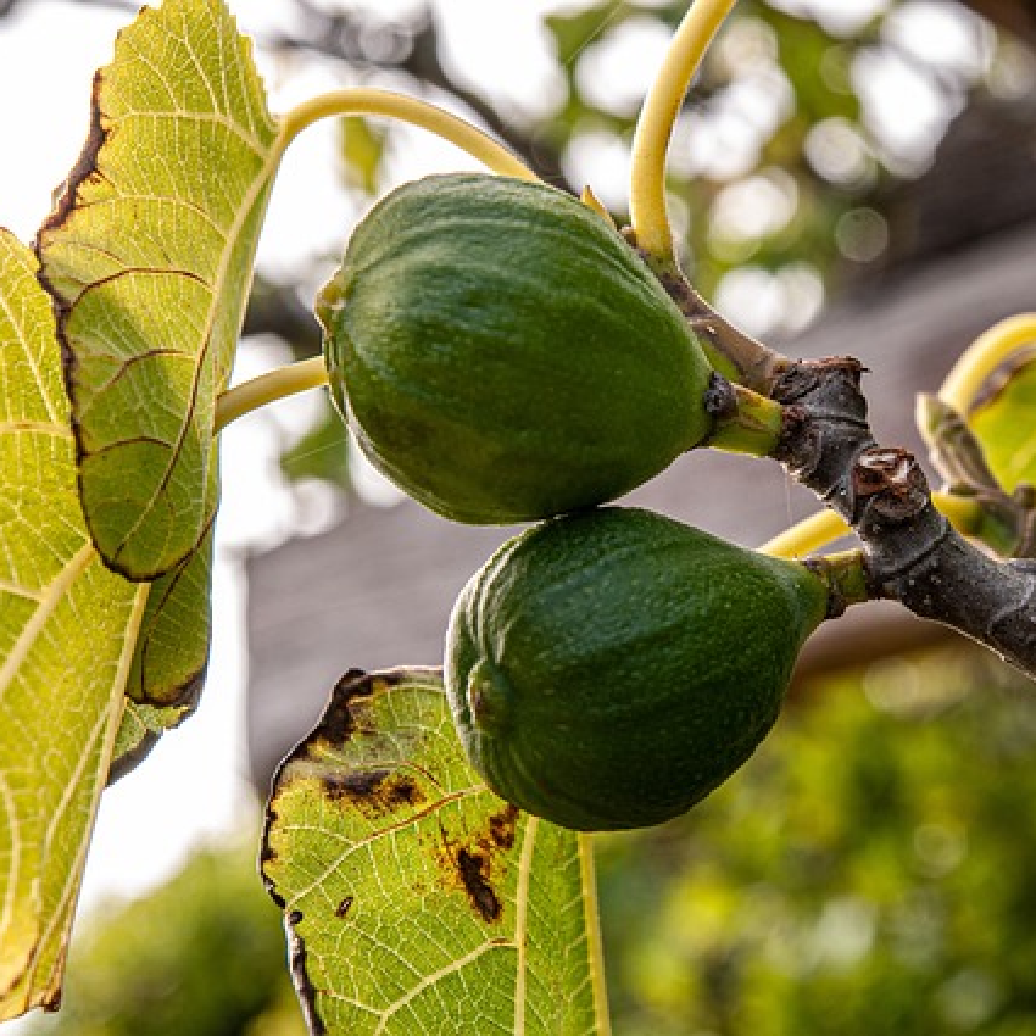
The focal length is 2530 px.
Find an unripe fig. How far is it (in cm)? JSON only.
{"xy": [508, 349], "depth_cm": 26.5}
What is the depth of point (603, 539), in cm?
27.6
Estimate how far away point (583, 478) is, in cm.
27.2
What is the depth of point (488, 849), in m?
0.318
